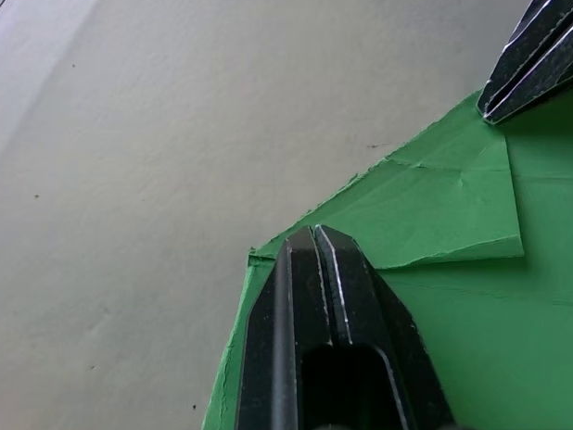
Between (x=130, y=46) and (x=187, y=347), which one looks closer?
(x=187, y=347)

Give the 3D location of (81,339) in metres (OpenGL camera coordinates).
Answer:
(-0.058, -0.035, -0.101)

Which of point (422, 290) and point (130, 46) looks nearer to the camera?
point (422, 290)

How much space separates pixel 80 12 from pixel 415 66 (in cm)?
14.6

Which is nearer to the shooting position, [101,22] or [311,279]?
[311,279]

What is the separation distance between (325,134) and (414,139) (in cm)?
2.8

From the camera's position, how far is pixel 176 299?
10.3 cm

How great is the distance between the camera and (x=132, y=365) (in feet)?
0.32

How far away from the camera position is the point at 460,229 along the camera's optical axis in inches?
3.91

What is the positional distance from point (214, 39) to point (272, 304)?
11.7 centimetres

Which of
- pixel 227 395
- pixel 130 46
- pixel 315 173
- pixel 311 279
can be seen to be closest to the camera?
pixel 311 279

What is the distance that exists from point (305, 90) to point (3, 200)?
0.11m

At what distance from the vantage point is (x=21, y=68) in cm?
15.3

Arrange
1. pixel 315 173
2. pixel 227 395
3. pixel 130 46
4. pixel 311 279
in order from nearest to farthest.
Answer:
pixel 311 279 < pixel 227 395 < pixel 315 173 < pixel 130 46

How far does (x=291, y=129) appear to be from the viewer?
0.12 m

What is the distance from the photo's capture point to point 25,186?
12.8cm

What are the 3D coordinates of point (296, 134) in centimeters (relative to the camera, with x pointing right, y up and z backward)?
(0.3, 2.6, -12.0)

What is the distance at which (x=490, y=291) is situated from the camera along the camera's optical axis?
92 mm

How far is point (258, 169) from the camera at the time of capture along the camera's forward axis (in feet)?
0.38

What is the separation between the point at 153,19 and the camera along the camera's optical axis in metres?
0.15

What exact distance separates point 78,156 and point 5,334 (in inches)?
2.42

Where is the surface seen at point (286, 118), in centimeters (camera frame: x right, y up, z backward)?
(0.0, 3.3, -12.4)

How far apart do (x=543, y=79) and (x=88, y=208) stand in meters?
0.14
